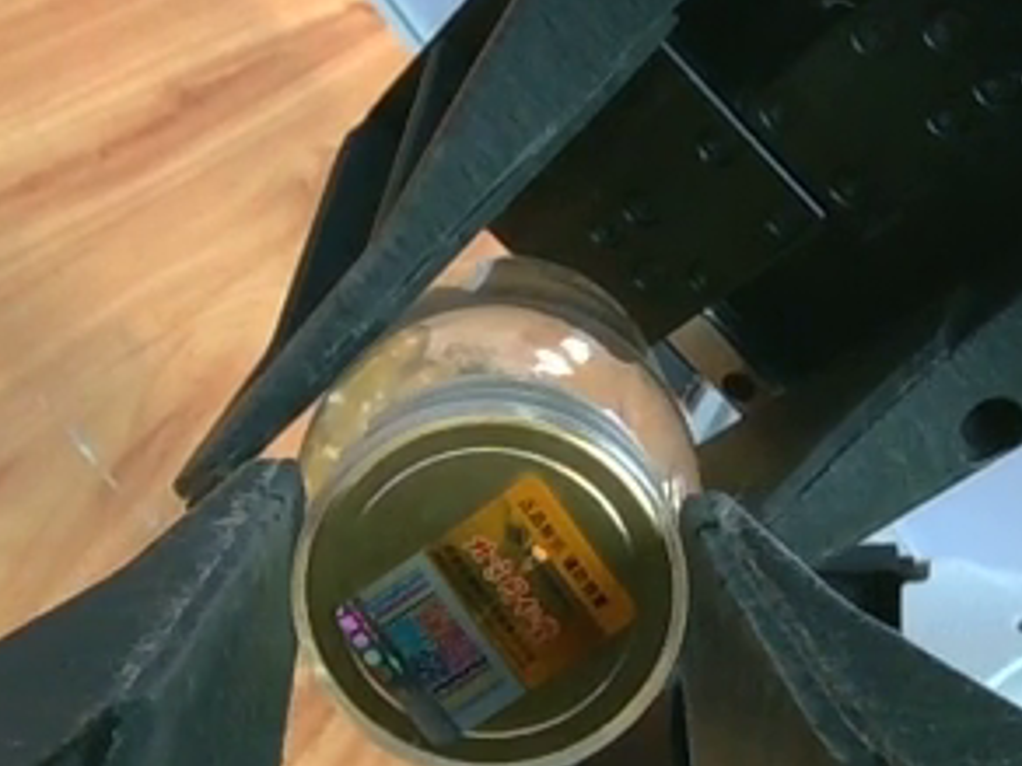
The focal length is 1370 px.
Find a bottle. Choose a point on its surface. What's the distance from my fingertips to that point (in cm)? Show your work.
Where the fingertips would meet: at (490, 515), depth ≈ 14.9 cm
Bottle: at (488, 592), depth ≈ 13.6 cm
Forward = object depth - fingertip depth = 13.6 - 14.9 = -1.3 cm
Right of the fingertips ≈ 0.0 cm
Down from the fingertips ≈ 0.6 cm
Total distance = sqrt(forward^2 + right^2 + down^2) = sqrt((-1.3)^2 + 0.0^2 + 0.6^2) = 1.4 cm
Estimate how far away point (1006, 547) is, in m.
0.76
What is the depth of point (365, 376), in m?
0.16
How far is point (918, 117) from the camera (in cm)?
18.2
